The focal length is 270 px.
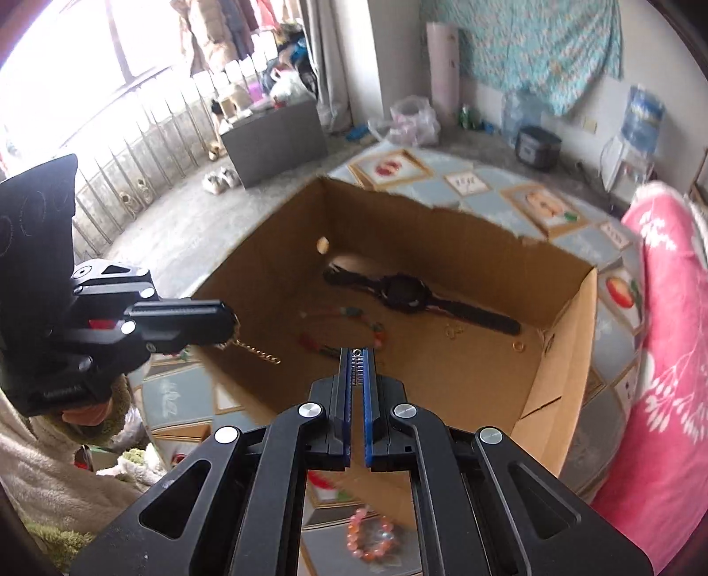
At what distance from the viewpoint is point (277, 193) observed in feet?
4.347

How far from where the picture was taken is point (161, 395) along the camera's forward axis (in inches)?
10.89

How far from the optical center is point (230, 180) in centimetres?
141.4

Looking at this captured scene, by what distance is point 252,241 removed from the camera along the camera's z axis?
245mm

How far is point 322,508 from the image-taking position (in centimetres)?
19.2

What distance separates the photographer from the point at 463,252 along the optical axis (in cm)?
25.2

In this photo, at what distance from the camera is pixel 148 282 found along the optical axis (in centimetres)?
13.0

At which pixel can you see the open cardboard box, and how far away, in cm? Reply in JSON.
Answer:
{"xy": [571, 354], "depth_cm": 15.6}

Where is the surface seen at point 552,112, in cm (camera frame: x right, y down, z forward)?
(122.1, -113.8, 111.3)

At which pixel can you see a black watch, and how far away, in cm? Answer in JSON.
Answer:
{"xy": [411, 297], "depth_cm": 29.0}

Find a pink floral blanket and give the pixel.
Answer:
[664, 336]

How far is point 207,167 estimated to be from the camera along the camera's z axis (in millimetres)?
1775

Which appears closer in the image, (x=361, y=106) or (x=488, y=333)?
(x=488, y=333)

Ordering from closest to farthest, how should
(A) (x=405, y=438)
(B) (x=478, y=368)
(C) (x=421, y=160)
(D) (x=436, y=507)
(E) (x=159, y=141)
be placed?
(D) (x=436, y=507), (A) (x=405, y=438), (B) (x=478, y=368), (C) (x=421, y=160), (E) (x=159, y=141)

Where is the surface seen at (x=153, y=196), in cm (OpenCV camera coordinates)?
(-173.1, -79.2, 168.6)

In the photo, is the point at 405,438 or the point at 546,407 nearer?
the point at 405,438

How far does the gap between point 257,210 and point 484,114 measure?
1.646 metres

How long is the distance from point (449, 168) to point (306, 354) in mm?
414

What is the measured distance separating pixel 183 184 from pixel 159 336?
227.0 cm

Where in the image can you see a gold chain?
(259,352)

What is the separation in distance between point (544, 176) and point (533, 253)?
143.9 centimetres
